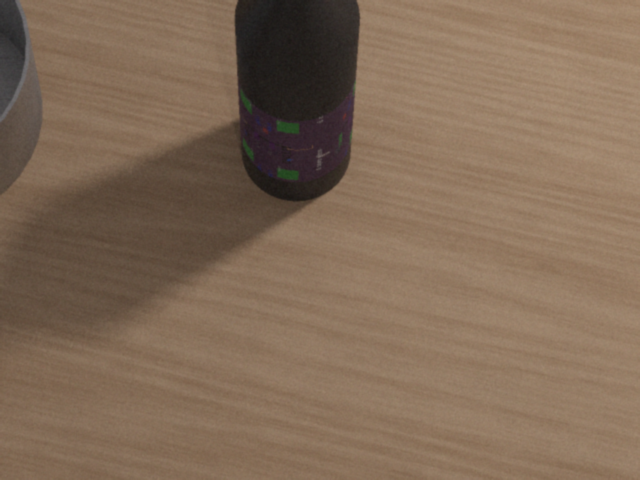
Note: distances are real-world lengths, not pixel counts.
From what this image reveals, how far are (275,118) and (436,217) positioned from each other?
0.200 meters

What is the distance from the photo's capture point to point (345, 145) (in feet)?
5.231

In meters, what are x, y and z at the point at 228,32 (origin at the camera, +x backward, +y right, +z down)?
(-1.697, -0.075, -0.170)

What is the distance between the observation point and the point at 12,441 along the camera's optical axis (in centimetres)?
157.0

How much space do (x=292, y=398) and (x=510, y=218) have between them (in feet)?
0.749

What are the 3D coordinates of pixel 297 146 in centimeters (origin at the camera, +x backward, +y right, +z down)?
(-154.2, -1.7, -7.0)

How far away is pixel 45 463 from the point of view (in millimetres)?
1565

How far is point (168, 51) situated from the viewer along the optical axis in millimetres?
1690

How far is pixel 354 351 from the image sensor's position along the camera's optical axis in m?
1.600

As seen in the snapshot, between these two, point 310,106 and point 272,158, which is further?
point 272,158

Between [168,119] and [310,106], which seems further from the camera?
[168,119]

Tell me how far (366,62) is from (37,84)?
269 millimetres

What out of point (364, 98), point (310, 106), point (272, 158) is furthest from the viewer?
point (364, 98)

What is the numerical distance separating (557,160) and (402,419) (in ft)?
0.824

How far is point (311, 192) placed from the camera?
1631 mm

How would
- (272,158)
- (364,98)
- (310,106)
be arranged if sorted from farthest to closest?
(364,98), (272,158), (310,106)

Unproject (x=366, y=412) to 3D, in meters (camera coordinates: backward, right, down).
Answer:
(-1.583, 0.036, 0.132)

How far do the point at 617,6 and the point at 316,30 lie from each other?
0.397 meters

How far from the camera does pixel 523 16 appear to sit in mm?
1706

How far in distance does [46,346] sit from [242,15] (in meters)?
0.331

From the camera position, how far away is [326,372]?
159.4 cm

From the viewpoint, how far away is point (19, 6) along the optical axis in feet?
5.165
